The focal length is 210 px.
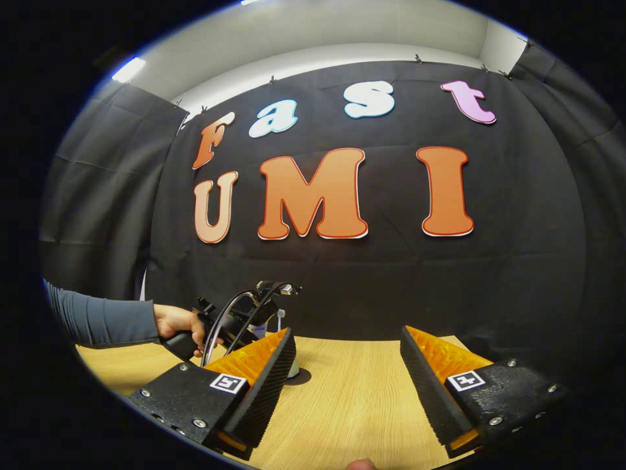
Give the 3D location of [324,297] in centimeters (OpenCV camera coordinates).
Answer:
(2.9, 20.6, 57.9)

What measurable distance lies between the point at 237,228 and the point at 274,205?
179 mm

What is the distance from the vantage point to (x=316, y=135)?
0.621 metres

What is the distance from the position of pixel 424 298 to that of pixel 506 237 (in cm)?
30.1

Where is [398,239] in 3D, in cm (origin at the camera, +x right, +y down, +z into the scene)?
(21.7, 1.2, 49.9)

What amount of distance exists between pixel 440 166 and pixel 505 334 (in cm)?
61.2

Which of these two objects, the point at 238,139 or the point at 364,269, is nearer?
the point at 364,269

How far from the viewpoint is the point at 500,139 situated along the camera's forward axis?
1.197 ft

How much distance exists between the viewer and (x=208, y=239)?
30.33 inches

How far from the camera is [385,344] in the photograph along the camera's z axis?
0.497 meters

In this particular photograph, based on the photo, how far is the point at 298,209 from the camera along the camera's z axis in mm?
611

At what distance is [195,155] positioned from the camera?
0.910 m

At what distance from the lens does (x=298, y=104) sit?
68.2 cm

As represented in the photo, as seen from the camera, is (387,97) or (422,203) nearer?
(422,203)

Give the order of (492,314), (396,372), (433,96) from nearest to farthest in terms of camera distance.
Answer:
(396,372) → (492,314) → (433,96)

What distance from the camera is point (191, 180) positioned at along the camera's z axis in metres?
0.879

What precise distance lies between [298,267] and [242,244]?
0.232 meters

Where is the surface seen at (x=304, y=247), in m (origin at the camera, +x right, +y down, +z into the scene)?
(-0.026, 0.039, 0.601)

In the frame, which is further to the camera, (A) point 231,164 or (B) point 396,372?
(A) point 231,164

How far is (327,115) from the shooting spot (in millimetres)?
618

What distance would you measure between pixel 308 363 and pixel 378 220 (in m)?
0.461

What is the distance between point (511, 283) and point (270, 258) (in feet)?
2.397

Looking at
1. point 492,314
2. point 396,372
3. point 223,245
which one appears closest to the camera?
point 396,372
